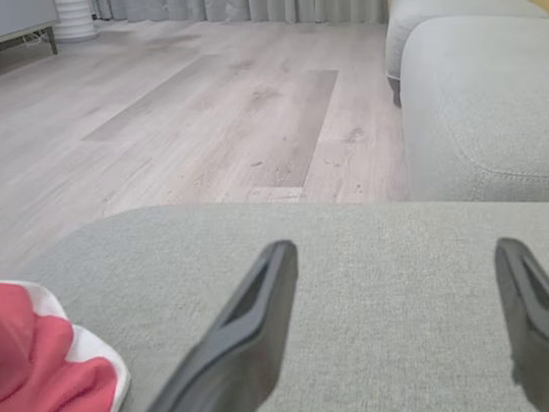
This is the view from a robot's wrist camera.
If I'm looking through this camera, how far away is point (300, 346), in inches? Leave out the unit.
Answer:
10.6
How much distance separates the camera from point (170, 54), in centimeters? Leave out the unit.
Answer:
277.6
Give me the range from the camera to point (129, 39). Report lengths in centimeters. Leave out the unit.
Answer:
322.3
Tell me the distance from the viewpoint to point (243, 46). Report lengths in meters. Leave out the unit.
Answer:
2.919
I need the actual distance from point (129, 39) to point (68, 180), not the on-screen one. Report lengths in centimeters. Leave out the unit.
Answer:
201.8
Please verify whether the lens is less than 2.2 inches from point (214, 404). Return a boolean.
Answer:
false
